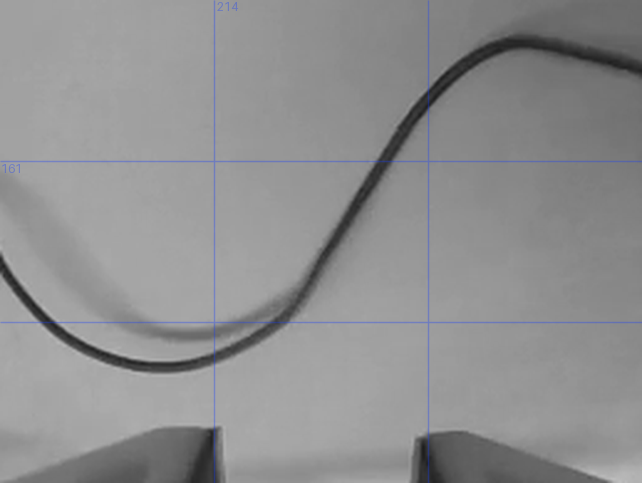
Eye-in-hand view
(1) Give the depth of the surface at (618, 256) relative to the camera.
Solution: about 12.9 centimeters
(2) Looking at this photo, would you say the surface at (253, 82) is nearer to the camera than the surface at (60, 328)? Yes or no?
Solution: yes
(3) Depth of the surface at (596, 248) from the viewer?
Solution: about 13.0 centimeters
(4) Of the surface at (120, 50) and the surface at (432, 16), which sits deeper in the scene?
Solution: the surface at (120, 50)
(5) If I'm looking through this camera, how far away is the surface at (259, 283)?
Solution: about 15.8 centimeters
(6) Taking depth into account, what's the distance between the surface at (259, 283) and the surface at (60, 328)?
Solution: about 4.6 centimeters
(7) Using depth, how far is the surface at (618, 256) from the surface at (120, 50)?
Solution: about 8.5 centimeters
